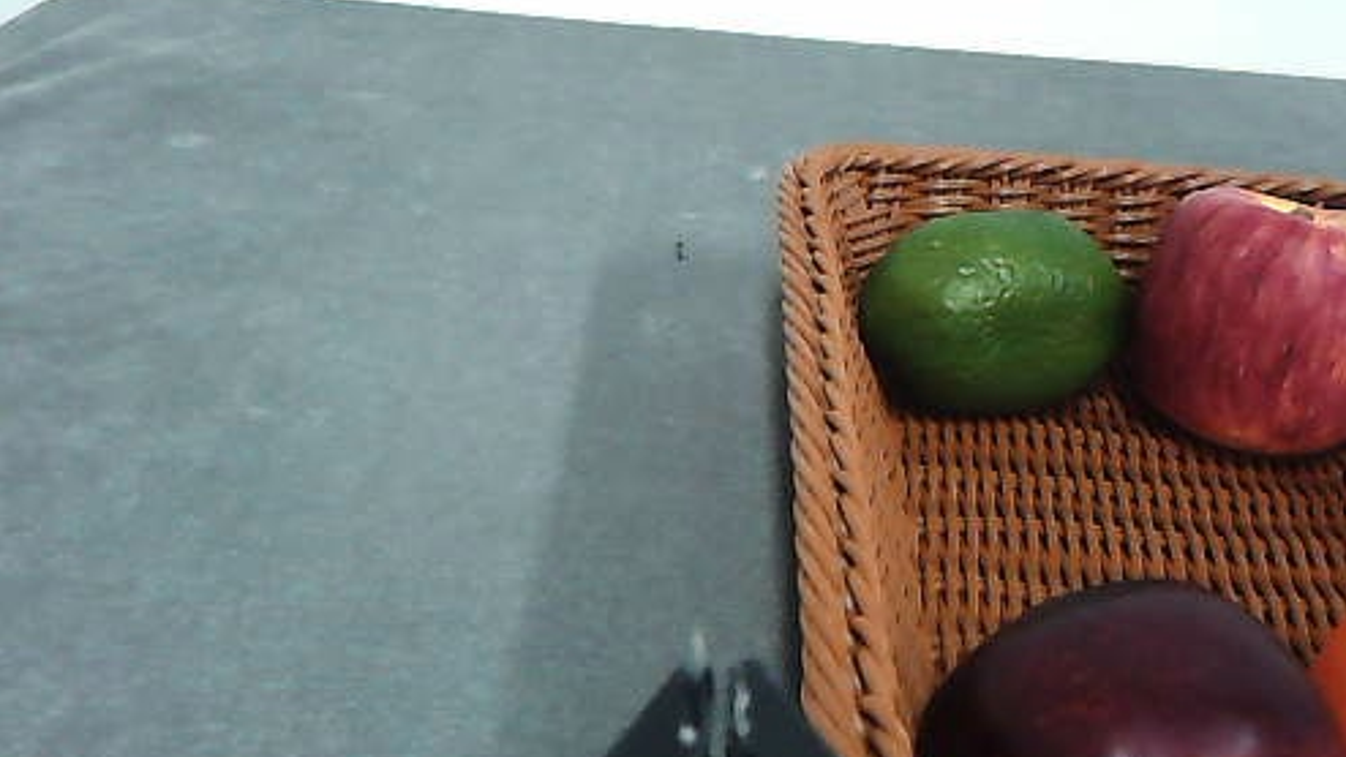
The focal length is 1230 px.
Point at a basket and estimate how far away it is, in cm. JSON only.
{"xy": [941, 526], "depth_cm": 31.8}
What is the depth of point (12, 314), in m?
0.392
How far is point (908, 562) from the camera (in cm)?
29.9
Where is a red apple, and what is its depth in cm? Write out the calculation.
Location: (1279, 303)
Edge pixels: (1250, 450), (1297, 204)
Size in pixels = √((1297 − 1250)² + (450 − 204)²) = 250 px
Physical size ≈ 6.6 cm
Depth = focal length × physical size / size in pixels = 1230 × 6.6 / 250 = 32.5 cm
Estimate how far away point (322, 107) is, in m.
0.566
